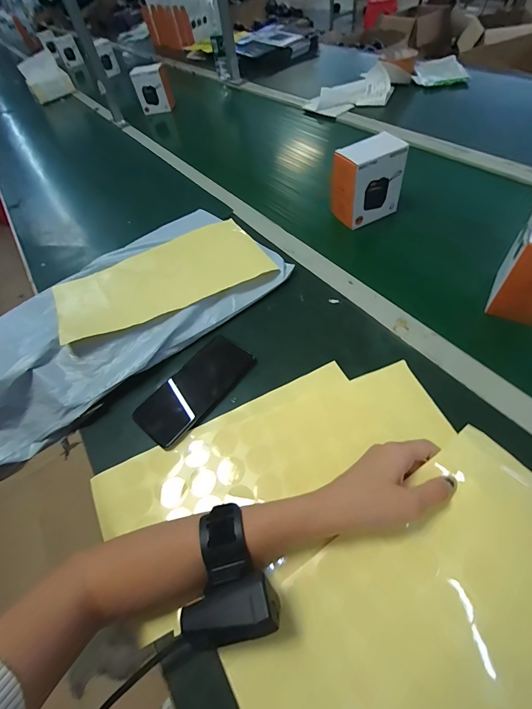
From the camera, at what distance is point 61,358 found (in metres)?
0.422

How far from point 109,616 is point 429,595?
0.821 feet

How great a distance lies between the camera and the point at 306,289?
19.27 inches

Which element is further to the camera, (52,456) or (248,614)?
(52,456)

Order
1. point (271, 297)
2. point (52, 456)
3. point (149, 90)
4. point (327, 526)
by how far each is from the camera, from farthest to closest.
point (52, 456) → point (149, 90) → point (271, 297) → point (327, 526)

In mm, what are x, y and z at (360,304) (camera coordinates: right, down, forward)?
(137, -71, 458)

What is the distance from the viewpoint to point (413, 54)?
90.4cm

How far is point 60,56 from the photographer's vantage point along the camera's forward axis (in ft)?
5.518

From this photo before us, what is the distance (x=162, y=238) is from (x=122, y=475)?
0.429m

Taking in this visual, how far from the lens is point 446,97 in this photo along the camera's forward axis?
879 mm

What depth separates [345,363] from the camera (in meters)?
0.405

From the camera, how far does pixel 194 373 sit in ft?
1.361

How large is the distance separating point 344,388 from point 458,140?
860 millimetres

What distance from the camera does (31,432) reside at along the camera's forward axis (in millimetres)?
416

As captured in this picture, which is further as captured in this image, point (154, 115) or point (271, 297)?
point (154, 115)

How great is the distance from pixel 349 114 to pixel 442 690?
3.583ft

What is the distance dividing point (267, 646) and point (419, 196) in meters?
0.835

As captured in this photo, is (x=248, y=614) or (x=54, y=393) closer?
(x=248, y=614)

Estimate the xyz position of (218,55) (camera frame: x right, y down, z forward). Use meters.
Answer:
(-0.174, -1.085, 1.155)

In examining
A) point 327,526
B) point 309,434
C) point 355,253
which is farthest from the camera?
point 355,253

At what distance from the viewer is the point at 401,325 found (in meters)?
0.427

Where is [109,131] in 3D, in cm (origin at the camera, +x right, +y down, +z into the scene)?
(-55.8, -79.4, 113.2)

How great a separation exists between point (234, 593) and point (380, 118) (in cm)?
105.8
